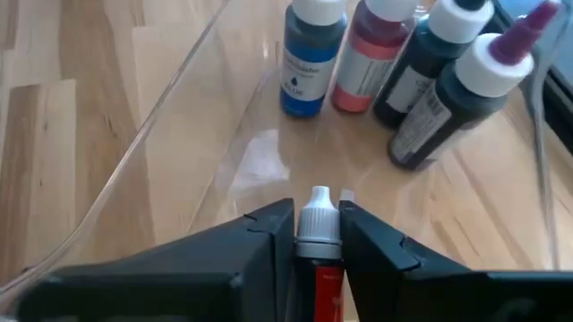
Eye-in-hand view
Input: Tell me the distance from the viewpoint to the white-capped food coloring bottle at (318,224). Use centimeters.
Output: About 9.1 cm.
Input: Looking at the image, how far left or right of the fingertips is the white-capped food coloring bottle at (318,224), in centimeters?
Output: Left 0.2 cm.
